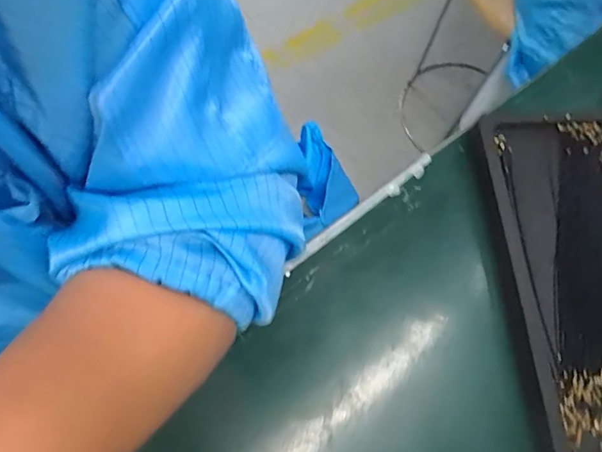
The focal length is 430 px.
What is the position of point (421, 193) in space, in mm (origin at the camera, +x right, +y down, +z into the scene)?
(92, -25, 312)

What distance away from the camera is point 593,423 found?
253mm

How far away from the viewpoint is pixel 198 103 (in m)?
0.160

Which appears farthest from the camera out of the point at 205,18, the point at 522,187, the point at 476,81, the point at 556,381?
the point at 476,81

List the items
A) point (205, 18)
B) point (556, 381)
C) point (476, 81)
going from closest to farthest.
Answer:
point (205, 18)
point (556, 381)
point (476, 81)

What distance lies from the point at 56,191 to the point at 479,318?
24.7 centimetres

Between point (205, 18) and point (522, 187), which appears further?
point (522, 187)

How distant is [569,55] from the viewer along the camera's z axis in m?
0.370

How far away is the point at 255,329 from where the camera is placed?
283 millimetres

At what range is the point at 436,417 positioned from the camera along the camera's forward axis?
0.278 meters

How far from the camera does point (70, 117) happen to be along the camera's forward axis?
0.152 meters

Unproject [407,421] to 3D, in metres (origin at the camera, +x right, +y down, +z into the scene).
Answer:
(0.072, 0.130, 0.282)

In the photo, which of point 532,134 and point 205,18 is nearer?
point 205,18

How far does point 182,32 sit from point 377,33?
136.8 centimetres

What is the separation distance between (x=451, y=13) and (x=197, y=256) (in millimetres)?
1319

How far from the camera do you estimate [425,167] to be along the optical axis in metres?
0.319

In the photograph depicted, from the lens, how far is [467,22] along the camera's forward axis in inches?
46.58

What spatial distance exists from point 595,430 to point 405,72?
118.4 cm

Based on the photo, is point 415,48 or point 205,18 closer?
point 205,18

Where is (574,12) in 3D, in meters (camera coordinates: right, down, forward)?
(0.462, -0.361, 0.672)

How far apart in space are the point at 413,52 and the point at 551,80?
1032 mm

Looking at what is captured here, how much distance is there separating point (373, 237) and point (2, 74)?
224 millimetres

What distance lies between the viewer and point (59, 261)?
7.22 inches
